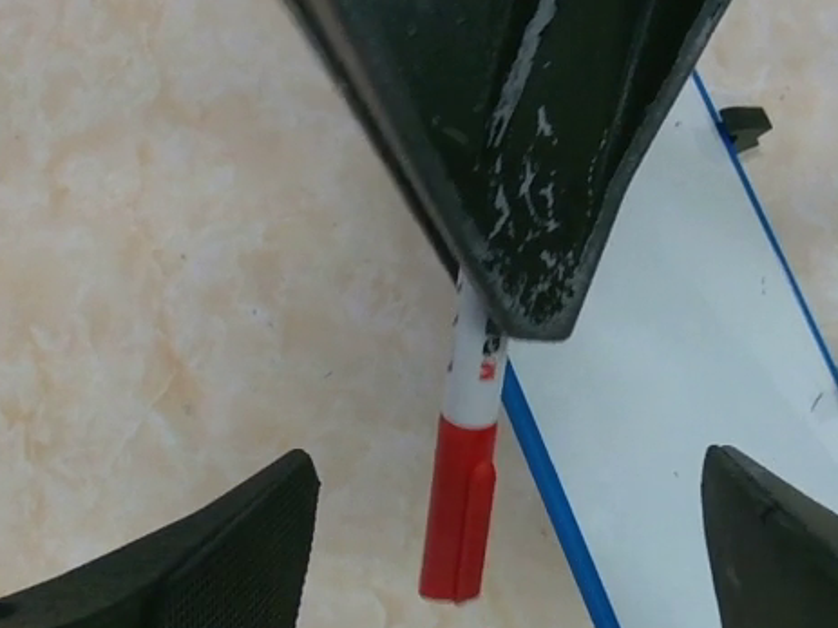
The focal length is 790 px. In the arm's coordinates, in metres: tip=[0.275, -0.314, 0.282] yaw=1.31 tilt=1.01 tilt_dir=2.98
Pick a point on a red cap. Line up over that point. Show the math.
Red cap: at (462, 451)
Going straight down, the gripper lands at: (510, 467)
Error right in the image: about -0.007 m
Error up in the image: about 0.002 m
Image right, in the arm's axes = (cos(yaw), sin(yaw)) = (cos(1.31), sin(1.31)) = (0.258, 0.966)
Image up, in the arm's axes = (-sin(yaw), cos(yaw)) = (-0.966, 0.258)
Move = error right * image right + error up * image up = -0.007 * (0.258, 0.966) + 0.002 * (-0.966, 0.258) = (-0.004, -0.006) m
New position = tip + move = (0.275, -0.314) + (-0.004, -0.006) = (0.271, -0.320) m
Length of the move = sqrt((-0.004)^2 + (-0.006)^2) = 0.007 m
Already lined up (within 0.02 m)? 0.007 < 0.02, so yes
